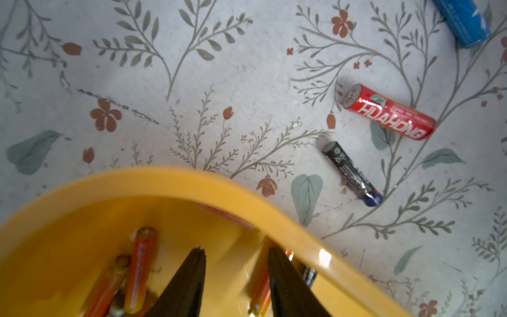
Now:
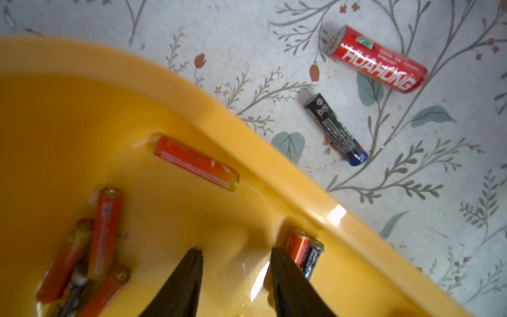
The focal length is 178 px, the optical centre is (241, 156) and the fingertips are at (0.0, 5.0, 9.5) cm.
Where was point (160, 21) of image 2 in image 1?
[194, 79]
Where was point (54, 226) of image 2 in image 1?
[95, 263]
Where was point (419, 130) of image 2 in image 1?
[430, 171]
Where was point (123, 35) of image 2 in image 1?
[161, 92]
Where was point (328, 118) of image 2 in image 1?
[345, 165]
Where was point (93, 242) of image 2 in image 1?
[129, 279]
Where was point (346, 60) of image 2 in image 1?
[361, 113]
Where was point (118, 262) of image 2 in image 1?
[151, 295]
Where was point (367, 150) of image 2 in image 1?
[381, 190]
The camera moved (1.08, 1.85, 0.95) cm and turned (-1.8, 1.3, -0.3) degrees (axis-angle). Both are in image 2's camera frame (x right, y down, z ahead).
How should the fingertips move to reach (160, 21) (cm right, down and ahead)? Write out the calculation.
Same point in image 1: (194, 79)
Lens distortion: small
Without the rotation = (194, 79) rotated by (1.8, -1.3, 0.3) degrees = (189, 71)
Disparity in y = 71 - 21 = 50 px
Pixels from centre = 71 - 156 = -85 px
Depth = (focal length * move down - pixels from centre * move ahead) / disparity = (178 * 1.85 - (-85) * 0.95) / 50 = (329.3 - (-80.75)) / 50 = 410.05 / 50 = 8.2 cm
Right of the camera: about -3.7 cm
Down from the camera: about -5.9 cm
From the fingertips = (right, down, depth) - fingertips = (-3.7, -5.9, 8.2) - (0.0, 5.0, 9.5) = (-3.7, -10.9, -1.3) cm
If I closed now, would that point be between the fingertips? no
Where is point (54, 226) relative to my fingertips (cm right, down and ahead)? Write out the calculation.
Same point in image 1: (95, 263)
Lens distortion: small
Without the rotation = (95, 263) rotated by (1.8, -1.3, 0.3) degrees = (90, 257)
Disparity in x = 90 - 54 = 36 px
Pixels from centre = 90 - 241 = -151 px
Depth = (focal length * move right - pixels from centre * move ahead) / disparity = (178 * 1.08 - (-151) * 0.95) / 36 = (192.24 - (-143.45)) / 36 = 335.69 / 36 = 9.3 cm
Right of the camera: about -9.8 cm
Down from the camera: about 3.4 cm
From the fingertips = (right, down, depth) - fingertips = (-9.8, 3.4, 9.3) - (0.0, 5.0, 9.5) = (-9.8, -1.6, -0.2) cm
If I closed now, would that point be between the fingertips? no
